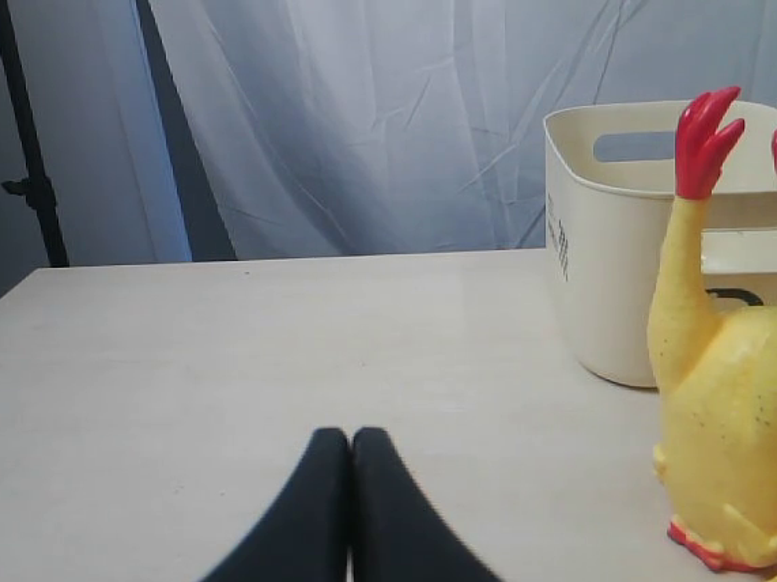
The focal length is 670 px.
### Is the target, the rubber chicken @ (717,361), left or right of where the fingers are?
right

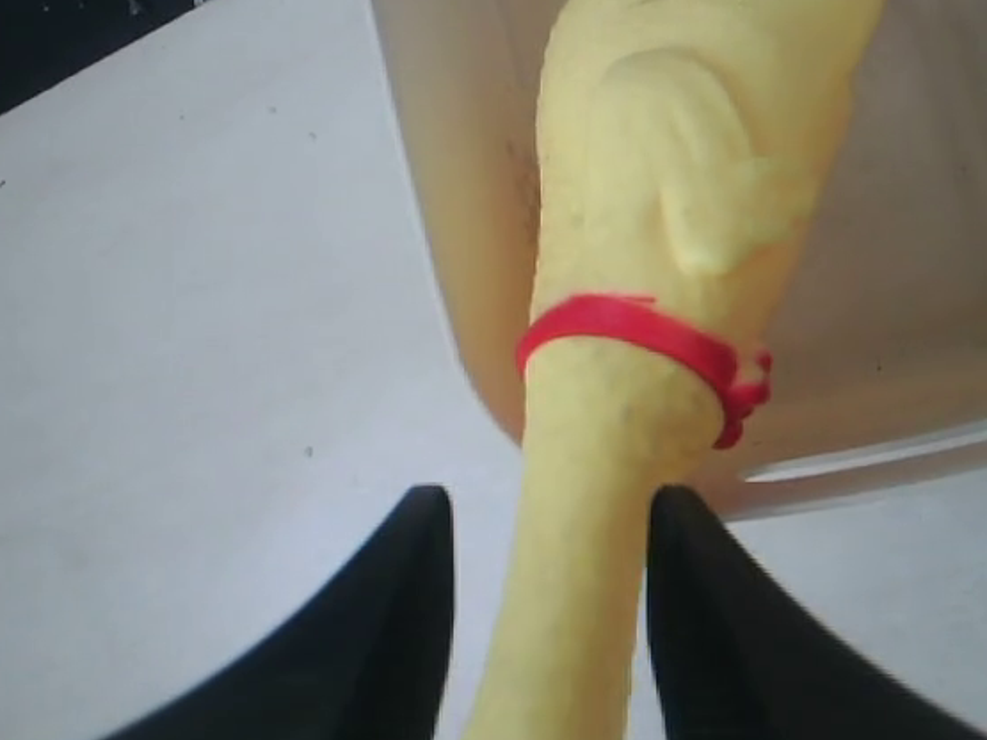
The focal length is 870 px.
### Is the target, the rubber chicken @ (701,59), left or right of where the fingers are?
right

